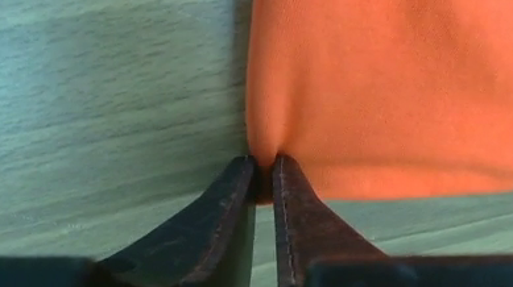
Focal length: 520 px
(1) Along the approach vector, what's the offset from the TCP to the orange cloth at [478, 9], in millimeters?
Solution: 29 millimeters.
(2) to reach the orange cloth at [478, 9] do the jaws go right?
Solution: yes
